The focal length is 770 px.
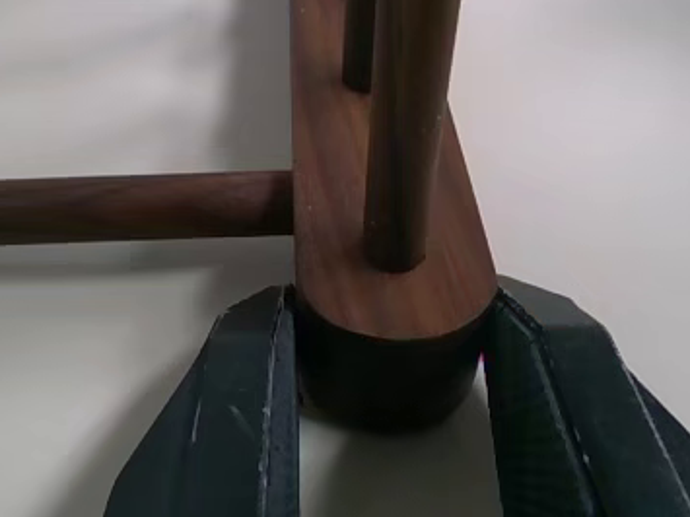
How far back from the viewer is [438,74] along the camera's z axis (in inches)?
2.96

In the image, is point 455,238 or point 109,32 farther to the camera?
point 109,32

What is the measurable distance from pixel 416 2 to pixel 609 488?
45 millimetres

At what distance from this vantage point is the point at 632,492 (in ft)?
0.207

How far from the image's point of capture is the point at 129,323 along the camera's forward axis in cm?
11.3

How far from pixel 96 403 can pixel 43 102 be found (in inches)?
3.05

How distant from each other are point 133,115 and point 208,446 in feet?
0.322

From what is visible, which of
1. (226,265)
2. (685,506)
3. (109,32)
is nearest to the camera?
(685,506)

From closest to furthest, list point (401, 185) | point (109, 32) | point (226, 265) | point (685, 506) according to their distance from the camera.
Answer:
1. point (685, 506)
2. point (401, 185)
3. point (226, 265)
4. point (109, 32)

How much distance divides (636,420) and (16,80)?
141 mm

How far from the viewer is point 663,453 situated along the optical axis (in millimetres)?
66

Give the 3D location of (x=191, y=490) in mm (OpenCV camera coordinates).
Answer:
(-13, 19, 63)

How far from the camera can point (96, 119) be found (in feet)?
0.488

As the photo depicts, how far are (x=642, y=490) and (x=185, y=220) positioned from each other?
0.218 ft

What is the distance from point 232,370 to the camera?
0.075 metres

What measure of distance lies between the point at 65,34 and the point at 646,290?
0.440 ft

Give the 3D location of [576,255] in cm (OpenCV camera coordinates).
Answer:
(3.7, -0.1, 12.4)

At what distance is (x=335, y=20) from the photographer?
129 mm

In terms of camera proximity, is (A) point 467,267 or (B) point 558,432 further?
(A) point 467,267

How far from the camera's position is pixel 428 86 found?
7.6 cm

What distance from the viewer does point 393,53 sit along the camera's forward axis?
0.074 m

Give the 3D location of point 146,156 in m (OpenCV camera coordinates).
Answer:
(-0.036, -0.019, 0.140)
